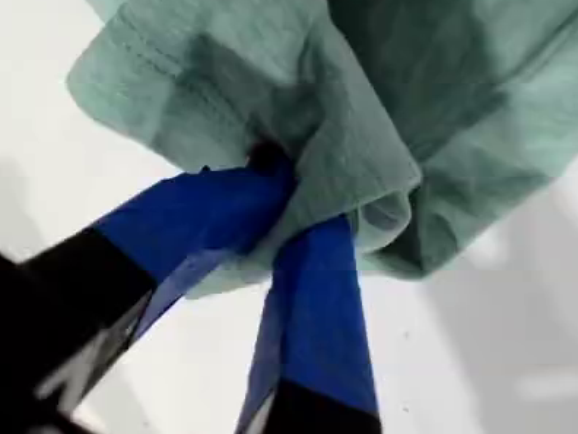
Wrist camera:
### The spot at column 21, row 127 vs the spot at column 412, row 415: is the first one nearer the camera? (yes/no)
no

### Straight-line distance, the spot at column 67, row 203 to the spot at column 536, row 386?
about 19.0 centimetres

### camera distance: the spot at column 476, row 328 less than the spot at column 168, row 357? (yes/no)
yes

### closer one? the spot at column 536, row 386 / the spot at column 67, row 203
the spot at column 536, row 386

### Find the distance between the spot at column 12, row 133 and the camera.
about 29.5 centimetres

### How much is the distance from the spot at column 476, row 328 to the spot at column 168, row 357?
about 13.1 centimetres

